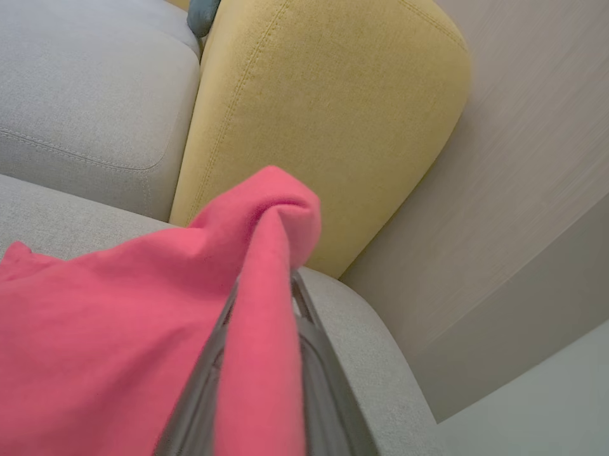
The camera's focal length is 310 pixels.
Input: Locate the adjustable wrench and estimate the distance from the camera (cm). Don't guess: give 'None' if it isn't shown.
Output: None
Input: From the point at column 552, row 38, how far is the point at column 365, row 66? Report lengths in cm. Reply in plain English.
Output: Somewhere around 22.6 cm.
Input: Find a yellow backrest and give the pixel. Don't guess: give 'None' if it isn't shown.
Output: column 316, row 107
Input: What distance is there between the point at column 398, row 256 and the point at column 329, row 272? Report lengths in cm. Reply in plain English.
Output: It's about 11.5 cm.
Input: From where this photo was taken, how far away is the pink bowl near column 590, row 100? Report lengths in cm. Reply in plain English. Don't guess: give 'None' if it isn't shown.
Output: None
